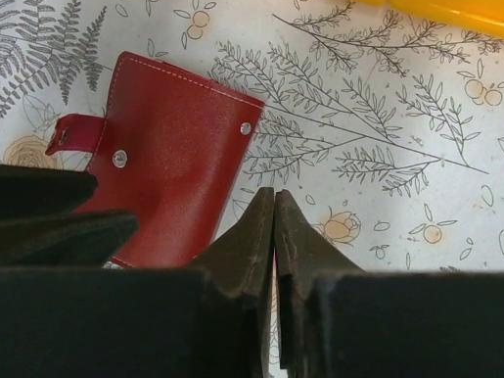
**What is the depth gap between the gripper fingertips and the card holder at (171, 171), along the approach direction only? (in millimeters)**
44 mm

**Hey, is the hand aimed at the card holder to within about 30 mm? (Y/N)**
N

